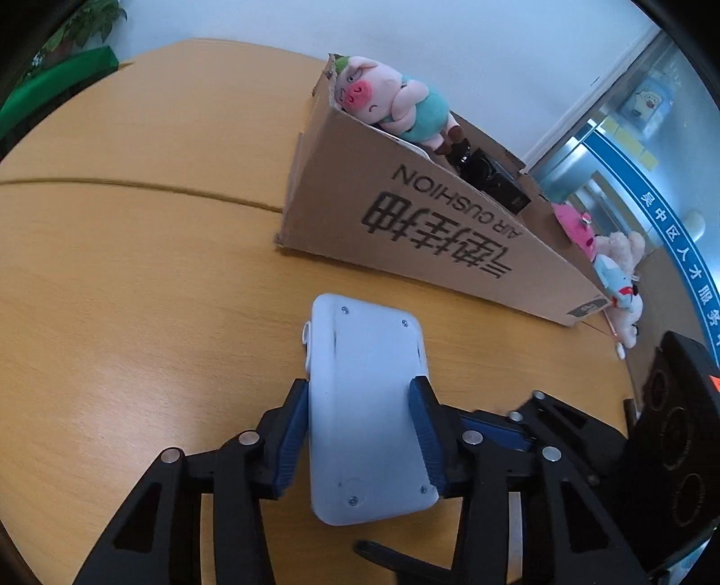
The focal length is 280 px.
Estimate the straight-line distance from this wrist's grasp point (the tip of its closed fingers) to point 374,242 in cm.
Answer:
7.8

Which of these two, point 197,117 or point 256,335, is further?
point 197,117

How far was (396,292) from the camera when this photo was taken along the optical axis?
0.615ft

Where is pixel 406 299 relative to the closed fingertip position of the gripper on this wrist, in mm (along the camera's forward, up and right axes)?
(58, 44, 32)

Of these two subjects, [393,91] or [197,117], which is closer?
[197,117]

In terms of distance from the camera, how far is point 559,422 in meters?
0.114

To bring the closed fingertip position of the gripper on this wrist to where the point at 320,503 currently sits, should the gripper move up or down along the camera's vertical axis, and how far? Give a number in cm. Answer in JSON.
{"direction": "down", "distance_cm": 3.7}

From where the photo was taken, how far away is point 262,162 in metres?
0.186

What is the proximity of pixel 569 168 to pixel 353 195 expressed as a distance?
1230mm

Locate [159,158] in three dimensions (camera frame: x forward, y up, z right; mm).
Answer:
(143, 116, -151)

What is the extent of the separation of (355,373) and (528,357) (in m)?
0.206

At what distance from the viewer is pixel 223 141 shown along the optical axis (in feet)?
0.589

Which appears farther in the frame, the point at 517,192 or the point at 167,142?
the point at 517,192

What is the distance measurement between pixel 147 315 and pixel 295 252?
3.74 inches

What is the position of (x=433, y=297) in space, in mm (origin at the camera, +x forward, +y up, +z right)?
(204, 11, 56)

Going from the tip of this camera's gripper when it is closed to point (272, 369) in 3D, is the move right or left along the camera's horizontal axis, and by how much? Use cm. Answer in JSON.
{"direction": "left", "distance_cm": 4.2}

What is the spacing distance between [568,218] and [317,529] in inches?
29.73

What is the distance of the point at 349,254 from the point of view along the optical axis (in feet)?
0.531

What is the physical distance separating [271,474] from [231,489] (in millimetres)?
13

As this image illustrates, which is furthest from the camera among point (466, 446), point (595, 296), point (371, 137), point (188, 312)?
point (595, 296)

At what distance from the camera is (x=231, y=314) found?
0.127 meters

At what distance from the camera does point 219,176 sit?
6.33 inches

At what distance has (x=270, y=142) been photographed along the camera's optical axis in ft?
0.671

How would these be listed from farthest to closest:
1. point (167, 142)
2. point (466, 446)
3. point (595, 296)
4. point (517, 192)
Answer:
point (517, 192)
point (595, 296)
point (167, 142)
point (466, 446)

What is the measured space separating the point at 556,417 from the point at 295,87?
1.608 ft

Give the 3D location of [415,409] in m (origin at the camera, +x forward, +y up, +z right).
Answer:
(0.108, -0.041, 0.023)

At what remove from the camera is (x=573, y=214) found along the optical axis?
503 mm
